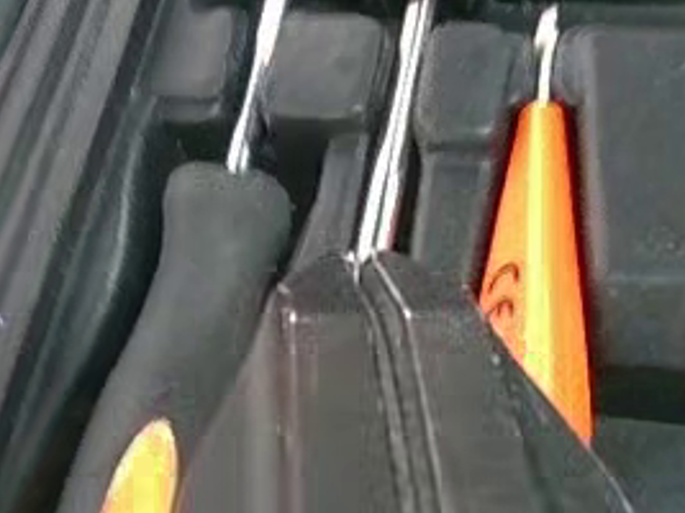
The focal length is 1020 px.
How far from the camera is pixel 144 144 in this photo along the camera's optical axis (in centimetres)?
14.4

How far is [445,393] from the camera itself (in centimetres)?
7.0

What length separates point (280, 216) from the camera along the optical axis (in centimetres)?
13.4

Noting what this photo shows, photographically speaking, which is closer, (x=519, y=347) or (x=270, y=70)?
(x=519, y=347)

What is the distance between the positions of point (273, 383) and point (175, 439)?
0.161ft

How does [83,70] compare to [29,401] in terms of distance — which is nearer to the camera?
[29,401]

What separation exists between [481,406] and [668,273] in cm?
6.1

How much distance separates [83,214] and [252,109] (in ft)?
0.097

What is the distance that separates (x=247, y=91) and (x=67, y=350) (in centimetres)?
4.8

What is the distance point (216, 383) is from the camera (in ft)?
0.396

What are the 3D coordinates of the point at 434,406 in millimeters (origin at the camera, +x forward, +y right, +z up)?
(69, 6, -10)

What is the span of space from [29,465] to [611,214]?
7.7 centimetres

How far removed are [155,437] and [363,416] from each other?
2.15 inches

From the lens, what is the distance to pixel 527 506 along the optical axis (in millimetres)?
63

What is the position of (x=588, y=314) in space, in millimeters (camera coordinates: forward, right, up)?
(126, 30, -7)

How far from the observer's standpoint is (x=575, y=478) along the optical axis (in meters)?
0.066

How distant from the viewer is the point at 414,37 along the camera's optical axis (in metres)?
0.149

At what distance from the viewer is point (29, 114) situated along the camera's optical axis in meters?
0.140

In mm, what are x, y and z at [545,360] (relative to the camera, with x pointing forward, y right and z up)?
(119, 23, -12)

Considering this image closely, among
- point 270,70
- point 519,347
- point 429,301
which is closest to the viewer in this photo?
point 429,301

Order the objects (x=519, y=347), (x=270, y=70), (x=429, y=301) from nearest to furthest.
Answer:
(x=429, y=301), (x=519, y=347), (x=270, y=70)

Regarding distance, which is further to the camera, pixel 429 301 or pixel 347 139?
pixel 347 139

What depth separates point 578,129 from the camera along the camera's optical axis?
0.138 m
